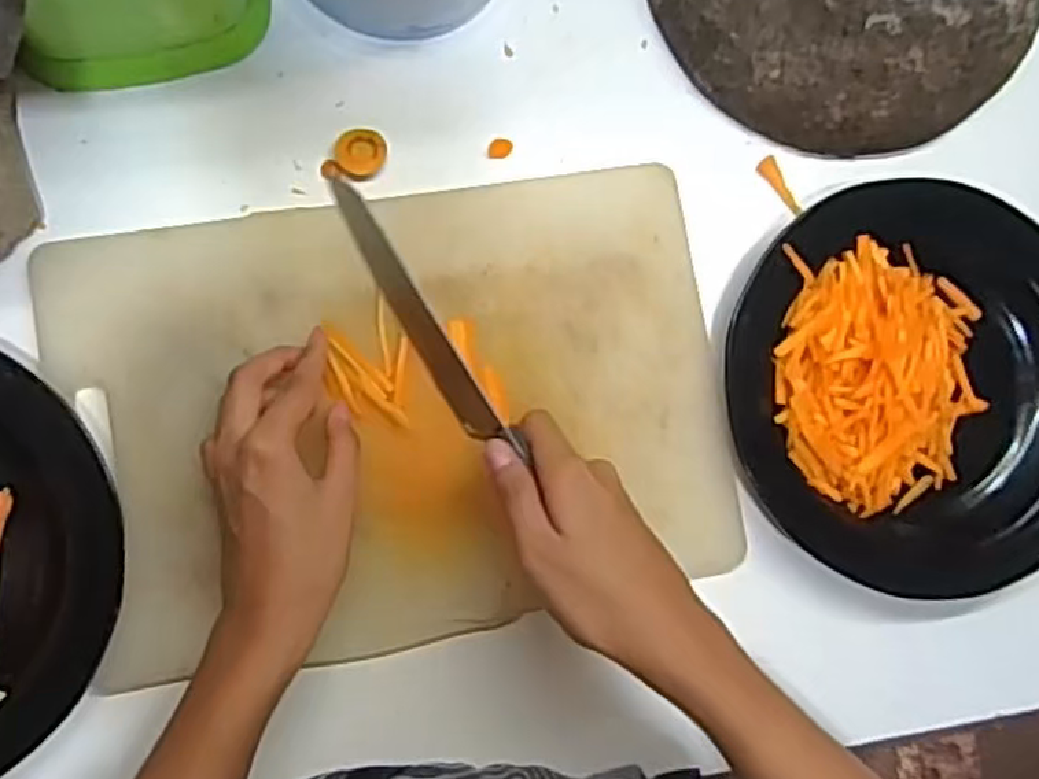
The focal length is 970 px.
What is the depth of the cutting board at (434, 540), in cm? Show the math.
Edges: (46, 380), (698, 287)
True size ≈ 34.9 cm
Size in the image = sqrt((698 - 46)^2 + (380 - 287)^2) = 659 px
Distance from the camera = focal length * true size / size in the image = 970 * 34.9 / 659 = 51.4 cm
